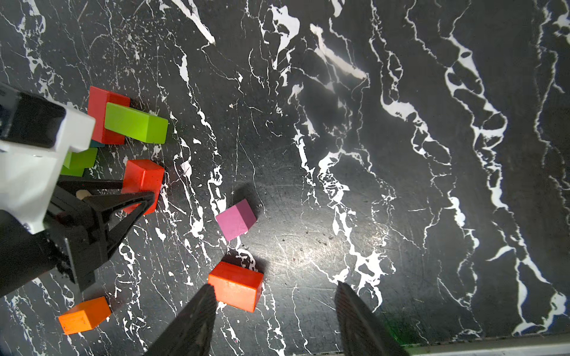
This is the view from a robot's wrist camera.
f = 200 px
Q1. How far are the black desk at 400,154 and the red-orange block at 235,285 from each other?
A) 0.340 m
B) 0.217 m
A1. B

Q2. How far are the purple cube at 235,219 and the surface at 46,107 from each other?
A) 0.383 m
B) 0.249 m
C) 0.161 m
A2. C

Q3. How far are the surface at 447,165 and the surface at 375,254 from each other?
A) 0.055 m
B) 0.029 m
C) 0.015 m
D) 0.107 m
A3. D

